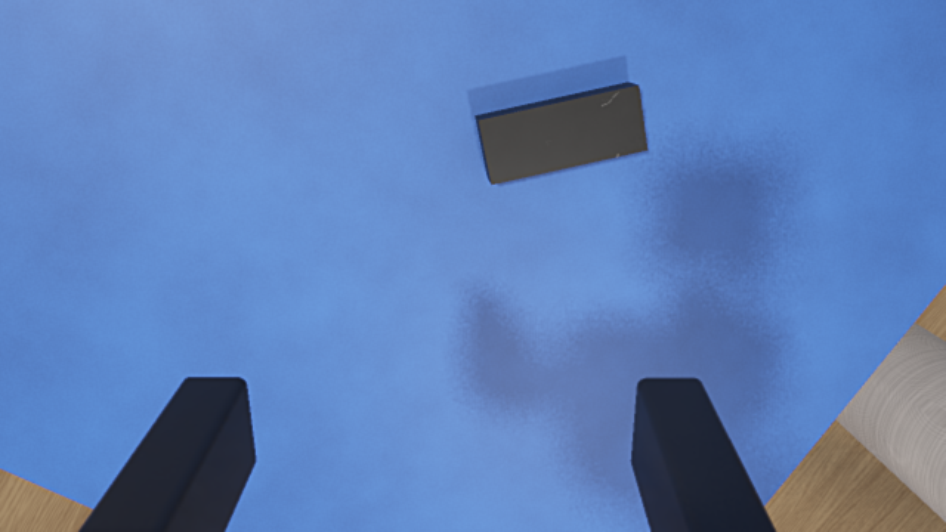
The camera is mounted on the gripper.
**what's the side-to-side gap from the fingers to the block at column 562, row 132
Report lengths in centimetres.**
right 3.5 centimetres

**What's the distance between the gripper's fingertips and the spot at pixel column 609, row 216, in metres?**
0.206 metres

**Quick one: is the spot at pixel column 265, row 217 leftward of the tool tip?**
yes

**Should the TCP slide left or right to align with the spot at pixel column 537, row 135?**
right

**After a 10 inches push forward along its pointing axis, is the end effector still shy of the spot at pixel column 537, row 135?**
no

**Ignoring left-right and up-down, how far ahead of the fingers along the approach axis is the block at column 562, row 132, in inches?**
7.1 inches

